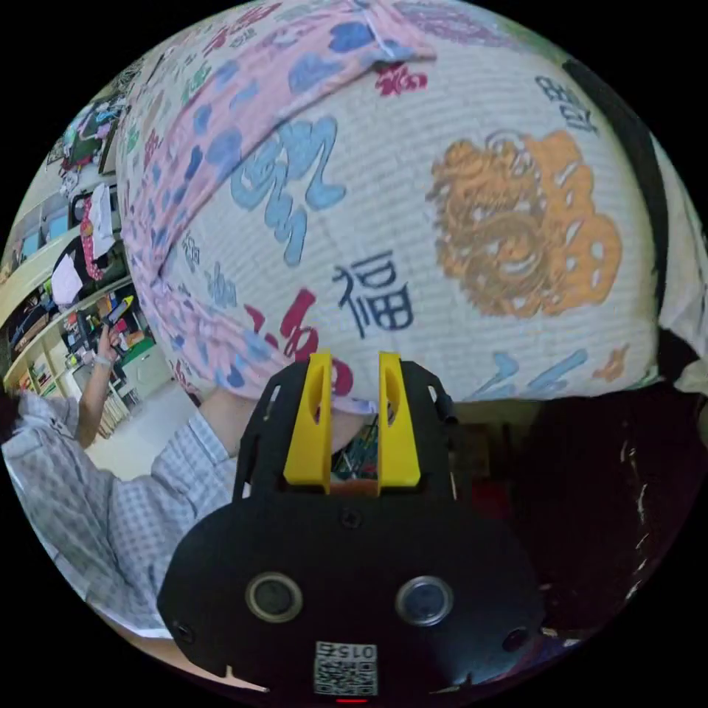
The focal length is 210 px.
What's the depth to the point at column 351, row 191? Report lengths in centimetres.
14.0 cm
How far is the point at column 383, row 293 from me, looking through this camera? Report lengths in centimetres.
18.3 cm
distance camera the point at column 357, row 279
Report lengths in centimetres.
18.4 cm
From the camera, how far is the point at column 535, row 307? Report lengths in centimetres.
13.0 cm
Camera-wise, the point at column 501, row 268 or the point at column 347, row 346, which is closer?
the point at column 501, row 268
